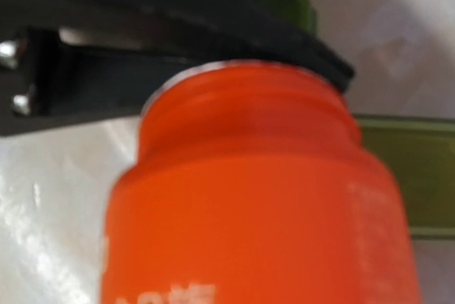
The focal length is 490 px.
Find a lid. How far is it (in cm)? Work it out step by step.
Location: (437, 157)
Opposite edges: (420, 237), (425, 120)
Size in pixels = sqrt((425 - 420)^2 + (237 - 120)^2) = 117 px
Real size ≈ 2.8 cm
Distance from the camera = focal length * real size / size in pixels = 490 * 2.8 / 117 = 11.7 cm
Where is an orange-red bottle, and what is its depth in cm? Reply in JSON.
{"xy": [260, 262], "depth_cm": 5.6}
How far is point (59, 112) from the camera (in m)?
0.101
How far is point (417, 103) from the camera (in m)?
0.133
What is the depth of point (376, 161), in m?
0.073
